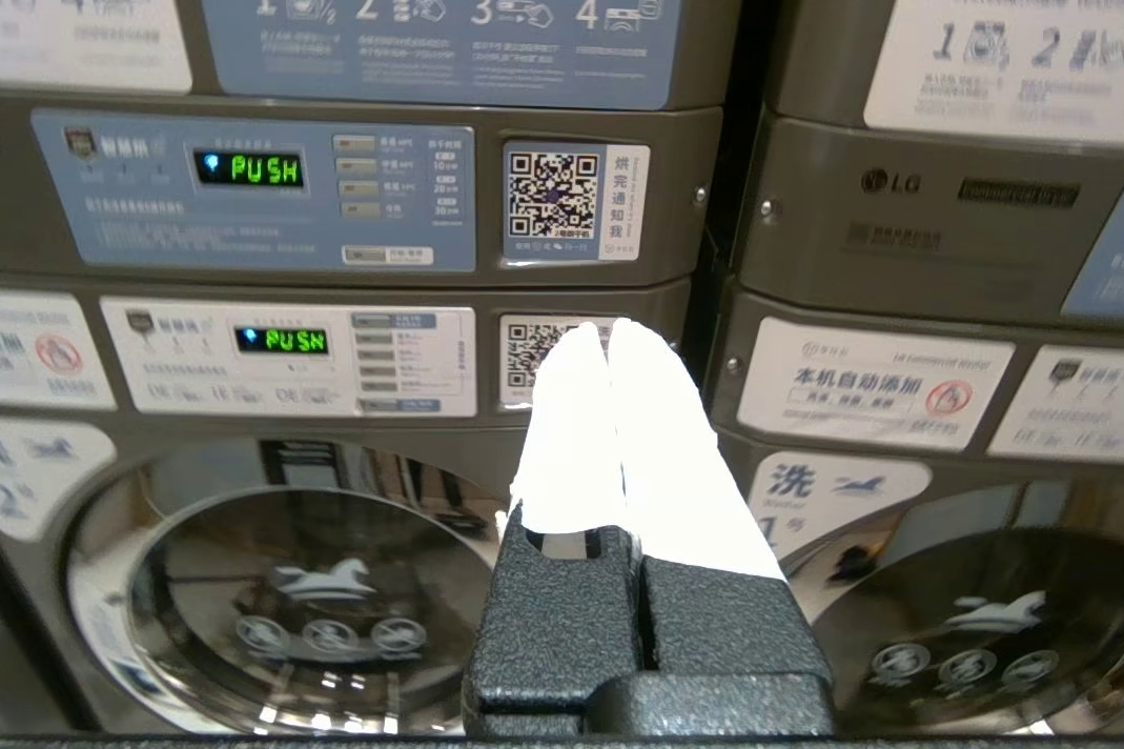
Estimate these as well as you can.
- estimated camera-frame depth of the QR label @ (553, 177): 47.8 cm
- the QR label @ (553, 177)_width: 6.2 cm
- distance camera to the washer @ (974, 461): 59.0 cm
